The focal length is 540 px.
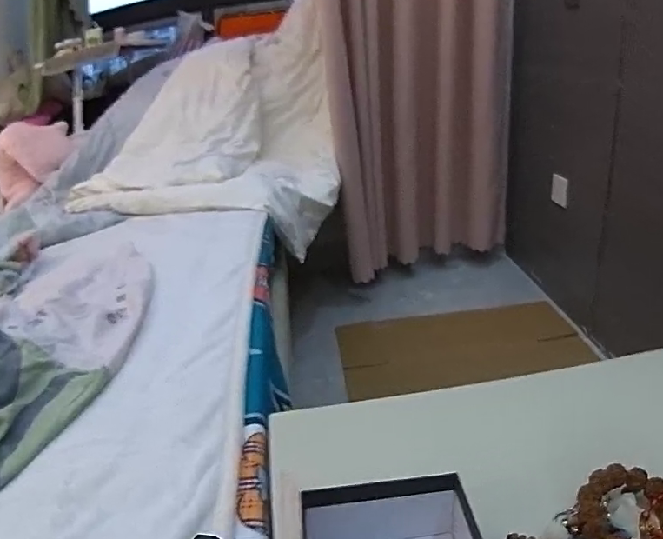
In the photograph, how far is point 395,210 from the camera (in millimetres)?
1814

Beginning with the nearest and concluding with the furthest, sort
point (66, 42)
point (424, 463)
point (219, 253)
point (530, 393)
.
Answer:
point (424, 463), point (530, 393), point (219, 253), point (66, 42)

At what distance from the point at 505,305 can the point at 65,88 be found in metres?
1.927

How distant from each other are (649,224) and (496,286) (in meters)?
0.743

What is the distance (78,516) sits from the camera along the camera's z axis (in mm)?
387

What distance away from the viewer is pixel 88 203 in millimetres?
1379

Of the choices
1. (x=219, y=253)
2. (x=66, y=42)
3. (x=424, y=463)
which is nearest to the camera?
(x=424, y=463)

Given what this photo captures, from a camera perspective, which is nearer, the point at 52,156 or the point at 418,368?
the point at 418,368

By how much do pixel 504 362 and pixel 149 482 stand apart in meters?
1.095

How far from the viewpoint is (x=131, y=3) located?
7.993ft

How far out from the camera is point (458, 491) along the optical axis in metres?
0.309

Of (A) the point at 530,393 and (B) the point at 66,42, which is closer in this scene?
(A) the point at 530,393

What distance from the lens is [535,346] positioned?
4.521 ft

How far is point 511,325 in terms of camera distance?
1.510m

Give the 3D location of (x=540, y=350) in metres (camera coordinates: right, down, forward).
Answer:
(0.564, 0.213, 1.363)

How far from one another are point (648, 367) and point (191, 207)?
3.506ft

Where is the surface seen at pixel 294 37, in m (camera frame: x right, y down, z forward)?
(-0.179, -0.882, 1.911)

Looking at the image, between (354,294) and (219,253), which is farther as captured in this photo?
(354,294)

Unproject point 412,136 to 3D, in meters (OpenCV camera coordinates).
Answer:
(0.246, -0.442, 1.714)

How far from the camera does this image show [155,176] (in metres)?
1.402

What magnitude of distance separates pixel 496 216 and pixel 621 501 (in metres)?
1.664

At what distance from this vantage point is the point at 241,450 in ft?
1.506

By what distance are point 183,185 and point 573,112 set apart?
1.070 metres
